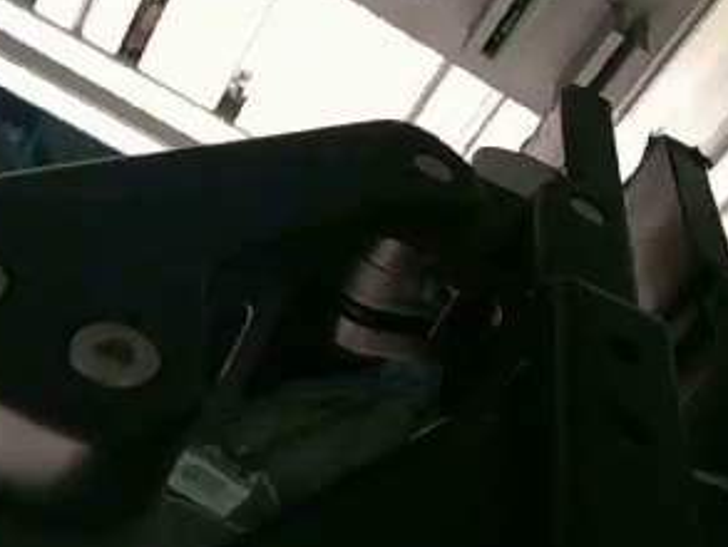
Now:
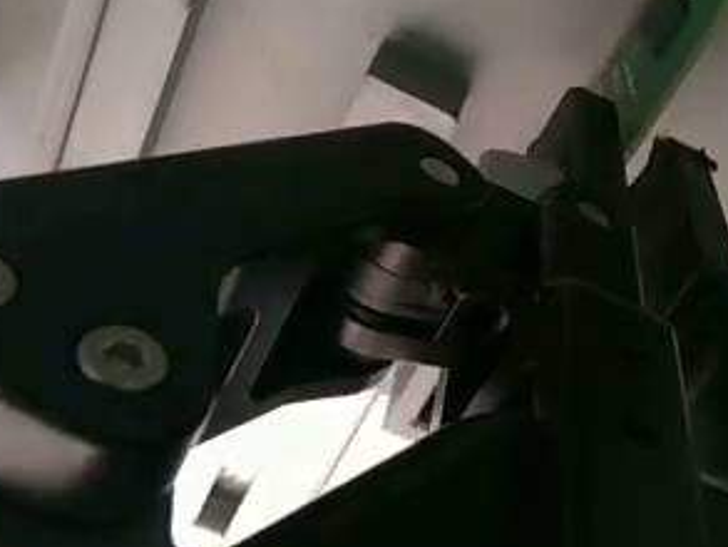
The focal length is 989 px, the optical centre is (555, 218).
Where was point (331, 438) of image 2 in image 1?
[409, 104]
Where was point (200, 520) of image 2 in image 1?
hidden
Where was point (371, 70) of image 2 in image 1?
out of view
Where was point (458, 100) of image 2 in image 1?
out of view
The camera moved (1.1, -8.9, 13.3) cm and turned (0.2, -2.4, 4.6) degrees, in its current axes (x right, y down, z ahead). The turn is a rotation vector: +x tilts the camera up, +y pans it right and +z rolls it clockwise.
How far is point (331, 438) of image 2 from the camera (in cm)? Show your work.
Match in image 1: (409, 104)
Lens distortion: small
With the camera's turn undone = (409, 104) rotated by (-0.2, 2.4, -4.6) degrees = (443, 118)
Disparity in y = 118 − 438 = -320 px
Pixels from centre = 118 − 218 = -100 px
Depth = (focal length × move down − pixels from centre × move ahead) ÷ disparity = (989 × (-8.9) − (-100) × 13.3) ÷ (-320) = (-8802.1 − (-1330)) ÷ (-320) = -7472.1 ÷ (-320) = 23.4 cm
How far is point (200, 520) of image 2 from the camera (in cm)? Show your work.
Match in image 1: hidden, so can't triangulate
Depth by eye ≈ 25.1 cm
